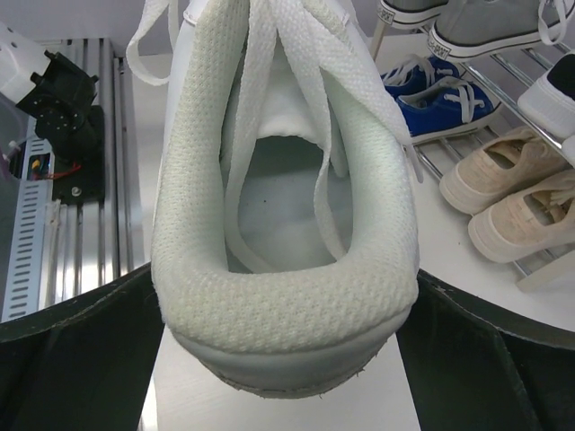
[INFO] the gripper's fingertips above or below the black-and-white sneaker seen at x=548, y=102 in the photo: below
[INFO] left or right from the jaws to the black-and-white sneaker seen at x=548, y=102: right
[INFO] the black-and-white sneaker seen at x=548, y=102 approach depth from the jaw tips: 26 cm
